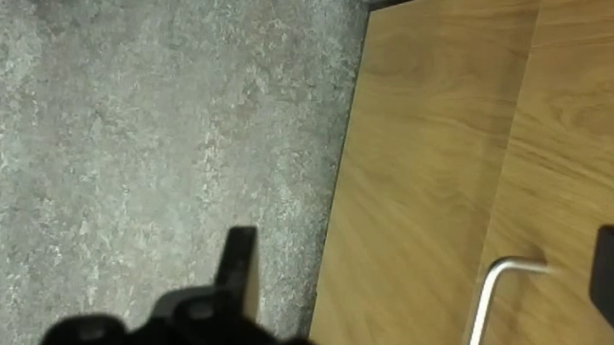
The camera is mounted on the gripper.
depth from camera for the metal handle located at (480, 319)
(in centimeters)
Approx. 34.7 centimeters.

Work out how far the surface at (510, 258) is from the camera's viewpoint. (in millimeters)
Approx. 340 millimeters.

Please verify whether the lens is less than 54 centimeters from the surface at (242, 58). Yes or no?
No.

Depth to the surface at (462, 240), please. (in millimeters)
Approx. 474 millimeters.

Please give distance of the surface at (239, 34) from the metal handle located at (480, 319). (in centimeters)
Approx. 76.1 centimeters.

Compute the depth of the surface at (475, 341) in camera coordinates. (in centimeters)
Approx. 35.0 centimeters.

